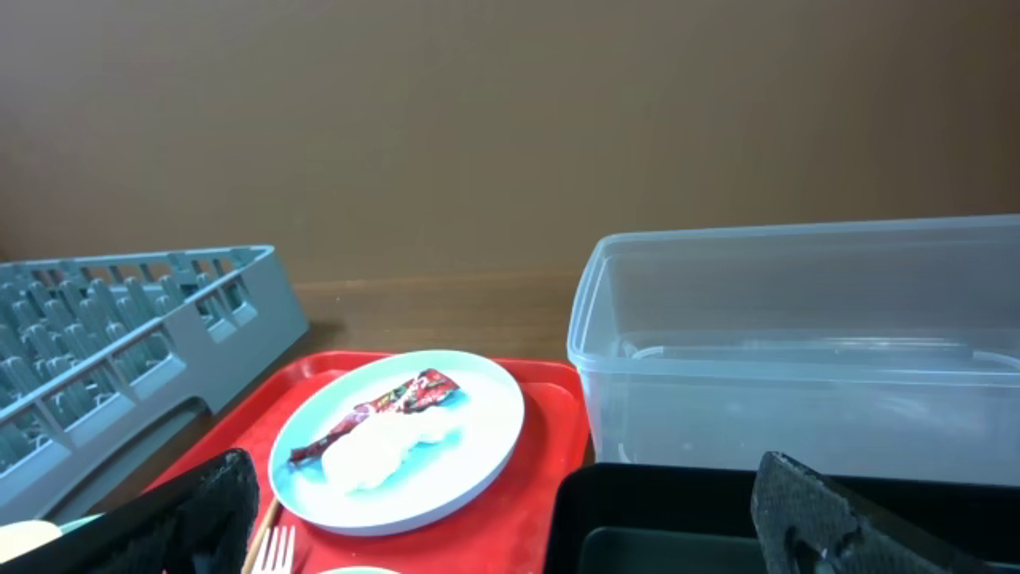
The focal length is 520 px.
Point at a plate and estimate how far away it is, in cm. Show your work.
Pixel: (448, 471)
Edge pixels: (274, 493), (521, 394)
Size in the image = sqrt((521 - 274)^2 + (493 - 394)^2) = 266 px
Real size: about 17.8 cm
Distance from the camera = focal length * real size / size in the image = 520 * 17.8 / 266 = 34.8 cm
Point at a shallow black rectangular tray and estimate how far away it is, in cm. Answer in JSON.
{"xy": [646, 518], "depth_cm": 28.9}
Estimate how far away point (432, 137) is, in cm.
60.2
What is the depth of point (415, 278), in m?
0.68
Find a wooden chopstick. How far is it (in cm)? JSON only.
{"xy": [274, 504], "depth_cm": 34.6}
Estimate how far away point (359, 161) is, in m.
0.64
